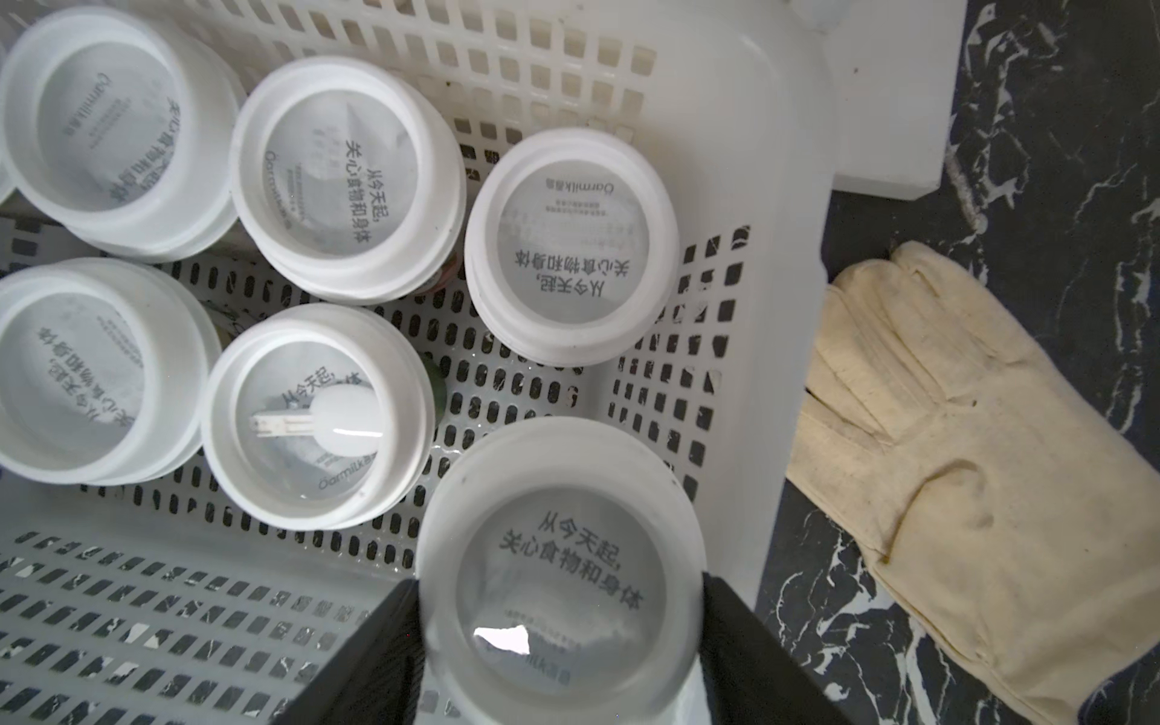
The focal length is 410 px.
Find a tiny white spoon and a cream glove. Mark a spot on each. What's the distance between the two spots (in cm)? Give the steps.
Tiny white spoon: at (327, 428), depth ≈ 13.5 cm
Cream glove: at (973, 440), depth ≈ 20.9 cm
Difference in the image plane ≈ 29.1 cm
Depth difference = 20.9 - 13.5 = 7.4 cm
Distance = sqrt(difference in the image plane^2 + depth difference^2) = sqrt(29.1^2 + 7.4^2) = 30.0 cm
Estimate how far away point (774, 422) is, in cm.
10.8
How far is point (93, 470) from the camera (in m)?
0.13
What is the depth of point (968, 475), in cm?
20.8
